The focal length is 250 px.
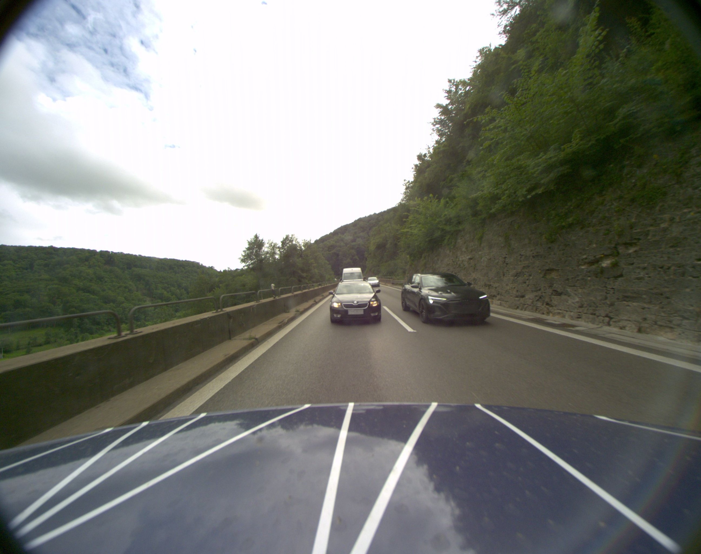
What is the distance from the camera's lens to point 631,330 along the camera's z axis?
5526 mm

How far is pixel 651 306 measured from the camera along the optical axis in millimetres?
5232

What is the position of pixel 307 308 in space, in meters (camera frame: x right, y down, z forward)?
(-2.42, 1.55, 13.32)

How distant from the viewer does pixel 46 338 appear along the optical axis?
8.81 ft

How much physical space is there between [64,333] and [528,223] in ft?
42.0

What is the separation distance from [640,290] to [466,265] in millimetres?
8998

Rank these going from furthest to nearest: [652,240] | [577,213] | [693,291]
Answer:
[577,213] → [652,240] → [693,291]

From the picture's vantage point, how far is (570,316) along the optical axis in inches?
280

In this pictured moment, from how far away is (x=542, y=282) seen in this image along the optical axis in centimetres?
843

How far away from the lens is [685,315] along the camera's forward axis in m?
4.70

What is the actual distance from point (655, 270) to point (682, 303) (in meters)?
0.89

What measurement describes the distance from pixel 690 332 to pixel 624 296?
1.36 m

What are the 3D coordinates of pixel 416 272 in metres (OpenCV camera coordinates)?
(6.83, -0.75, 26.23)

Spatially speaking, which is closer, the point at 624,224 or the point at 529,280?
the point at 624,224

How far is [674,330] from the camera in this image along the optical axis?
4766mm

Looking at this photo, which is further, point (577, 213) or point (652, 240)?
point (577, 213)

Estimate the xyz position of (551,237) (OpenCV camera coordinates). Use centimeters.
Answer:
(678, -145, 837)

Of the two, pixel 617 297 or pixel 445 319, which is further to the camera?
pixel 445 319

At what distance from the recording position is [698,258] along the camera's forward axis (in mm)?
4691

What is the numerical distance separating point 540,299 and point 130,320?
35.3 feet

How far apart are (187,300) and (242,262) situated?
17895 millimetres

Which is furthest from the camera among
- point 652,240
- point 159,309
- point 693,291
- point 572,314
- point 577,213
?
point 159,309

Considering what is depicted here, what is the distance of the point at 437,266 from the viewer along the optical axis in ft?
65.1
